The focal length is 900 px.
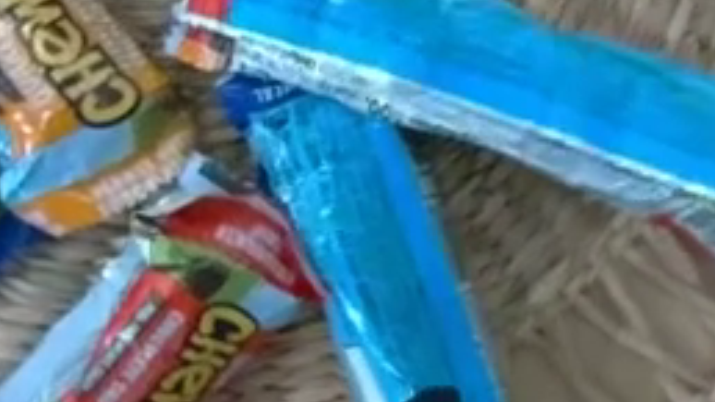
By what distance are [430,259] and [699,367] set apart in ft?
0.207

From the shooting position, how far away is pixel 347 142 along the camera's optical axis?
0.168 m

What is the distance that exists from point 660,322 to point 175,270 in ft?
0.310

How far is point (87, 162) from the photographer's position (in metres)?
0.180

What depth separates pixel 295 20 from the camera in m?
0.168

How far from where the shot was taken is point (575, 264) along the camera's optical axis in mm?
181

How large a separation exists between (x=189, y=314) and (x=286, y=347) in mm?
30

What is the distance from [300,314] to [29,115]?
6.1 centimetres

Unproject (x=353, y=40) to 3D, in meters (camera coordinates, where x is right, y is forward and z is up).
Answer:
(0.000, 0.163, 0.028)

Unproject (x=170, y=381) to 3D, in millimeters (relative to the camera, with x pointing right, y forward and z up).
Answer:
(-32, 171, -33)

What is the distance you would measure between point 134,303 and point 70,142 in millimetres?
32

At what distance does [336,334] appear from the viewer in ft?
0.568

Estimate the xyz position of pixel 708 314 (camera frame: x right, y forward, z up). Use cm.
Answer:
(7.2, 17.6, -2.3)

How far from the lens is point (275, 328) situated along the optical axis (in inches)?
7.06

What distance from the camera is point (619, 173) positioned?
0.155 m

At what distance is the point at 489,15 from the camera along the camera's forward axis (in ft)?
0.523

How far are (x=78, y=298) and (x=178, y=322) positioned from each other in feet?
0.127

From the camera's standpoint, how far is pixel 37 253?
0.200 m
